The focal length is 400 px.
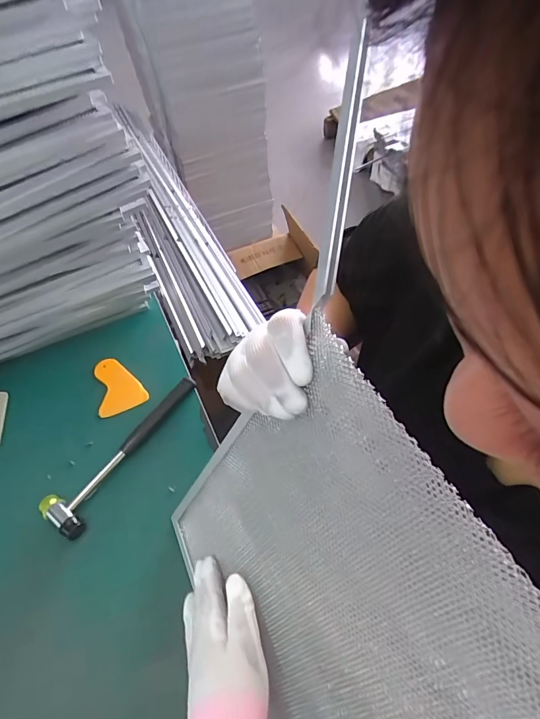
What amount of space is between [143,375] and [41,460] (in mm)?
175

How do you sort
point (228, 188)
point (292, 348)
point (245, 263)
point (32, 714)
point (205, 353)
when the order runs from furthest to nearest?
point (228, 188), point (245, 263), point (205, 353), point (32, 714), point (292, 348)

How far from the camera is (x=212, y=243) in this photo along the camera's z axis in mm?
1003

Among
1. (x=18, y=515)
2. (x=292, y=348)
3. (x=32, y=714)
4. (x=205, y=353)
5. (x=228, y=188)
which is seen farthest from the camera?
(x=228, y=188)

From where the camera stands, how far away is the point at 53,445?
0.549 meters

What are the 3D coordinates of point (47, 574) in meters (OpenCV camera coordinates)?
(-0.256, 0.248, 0.458)

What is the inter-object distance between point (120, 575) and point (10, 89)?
1.711 ft

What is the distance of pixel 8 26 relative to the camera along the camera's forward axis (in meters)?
0.334

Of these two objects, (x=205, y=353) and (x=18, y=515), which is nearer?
(x=18, y=515)

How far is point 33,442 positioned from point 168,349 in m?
0.227

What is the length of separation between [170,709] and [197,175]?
4.862ft

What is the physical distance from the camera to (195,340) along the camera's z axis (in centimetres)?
82.2

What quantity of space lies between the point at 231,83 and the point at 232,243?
0.593 metres

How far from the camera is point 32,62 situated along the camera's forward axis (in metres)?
0.357

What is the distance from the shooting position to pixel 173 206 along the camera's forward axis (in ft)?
3.442

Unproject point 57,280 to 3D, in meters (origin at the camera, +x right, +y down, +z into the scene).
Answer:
(-0.303, -0.114, 0.566)

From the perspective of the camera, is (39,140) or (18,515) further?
(18,515)

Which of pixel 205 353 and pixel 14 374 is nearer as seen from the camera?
pixel 14 374

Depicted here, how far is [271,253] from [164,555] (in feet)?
3.155

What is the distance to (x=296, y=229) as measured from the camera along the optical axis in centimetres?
124.0

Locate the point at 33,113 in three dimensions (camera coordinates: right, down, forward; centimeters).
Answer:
(-22.8, -23.7, 38.3)

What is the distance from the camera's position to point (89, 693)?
0.410 metres

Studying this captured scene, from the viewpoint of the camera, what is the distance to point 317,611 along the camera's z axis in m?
0.321
